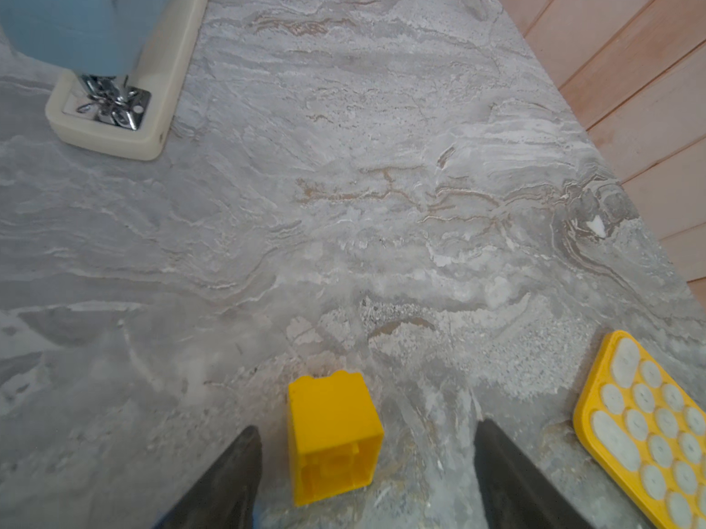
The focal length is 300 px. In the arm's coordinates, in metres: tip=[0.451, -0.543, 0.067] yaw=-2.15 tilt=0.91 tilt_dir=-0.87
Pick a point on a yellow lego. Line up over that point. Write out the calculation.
Yellow lego: pixel (332, 438)
Spot straight below the gripper: (348, 436)
Offset right in the image ≈ -0.006 m
Offset up in the image ≈ 0.000 m
Image right, in the arm's axes = (cos(yaw), sin(yaw)) = (cos(-2.15), sin(-2.15)) = (-0.547, -0.837)
Image up, in the arm's axes = (-sin(yaw), cos(yaw)) = (0.837, -0.547)
Move = offset right × image right + offset up × image up = -0.006 × (-0.547, -0.837) + 0.000 × (0.837, -0.547) = (0.003, 0.005) m
Goal = tip + move = (0.451, -0.543) + (0.003, 0.005) = (0.454, -0.538) m
Length of the move = √(0.003² + 0.005²) = 0.006 m
Lined up to begin with (within 0.02 m)? 0.006 < 0.02, so yes
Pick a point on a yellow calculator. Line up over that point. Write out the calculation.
Yellow calculator: pixel (667, 432)
Spot straight below the gripper: (348, 436)
Offset right in the image ≈ 0.212 m
Offset up in the image ≈ -0.007 m
Image right, in the arm's axes = (cos(yaw), sin(yaw)) = (cos(-2.15), sin(-2.15)) = (-0.547, -0.837)
Image up, in the arm's axes = (-sin(yaw), cos(yaw)) = (0.837, -0.547)
Move = offset right × image right + offset up × image up = 0.212 × (-0.547, -0.837) + (-0.007) × (0.837, -0.547) = (-0.122, -0.174) m
Goal = tip + move = (0.451, -0.543) + (-0.122, -0.174) = (0.329, -0.717) m
Length of the move = √((-0.122)² + (-0.174)²) = 0.213 m
Lined up to begin with (within 0.02 m)? 0.213 ≥ 0.02, so no
